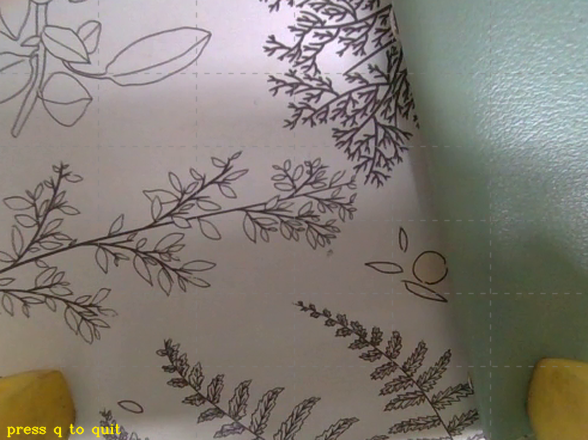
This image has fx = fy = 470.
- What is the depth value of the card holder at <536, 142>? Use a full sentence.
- The depth of the card holder at <536, 142> is 0.08 metres.
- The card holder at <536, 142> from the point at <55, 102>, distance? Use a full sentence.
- The segment joining the card holder at <536, 142> and the point at <55, 102> has a length of 0.09 metres.
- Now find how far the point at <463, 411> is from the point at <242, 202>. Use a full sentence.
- The real-world distance between the point at <242, 202> and the point at <463, 411> is approximately 0.07 metres.
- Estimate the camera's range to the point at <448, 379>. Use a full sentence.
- Along the camera's viewing axis, the point at <448, 379> is 0.10 metres out.
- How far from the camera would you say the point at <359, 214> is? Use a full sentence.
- The point at <359, 214> lies at roughly 0.09 metres from the camera.
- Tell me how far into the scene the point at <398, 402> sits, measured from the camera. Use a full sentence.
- Measured from the camera, the point at <398, 402> is 0.10 metres away.
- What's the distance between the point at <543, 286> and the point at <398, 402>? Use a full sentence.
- Measured point to point, the point at <543, 286> and the point at <398, 402> are 0.04 metres apart.
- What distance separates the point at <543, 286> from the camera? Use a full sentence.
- From the lens, the point at <543, 286> is about 0.09 metres away.
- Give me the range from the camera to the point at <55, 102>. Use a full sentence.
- In camera coordinates, the point at <55, 102> has a depth of 0.09 metres.
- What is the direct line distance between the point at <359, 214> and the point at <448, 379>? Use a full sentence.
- Going straight from the point at <359, 214> to the point at <448, 379> covers 0.04 metres.
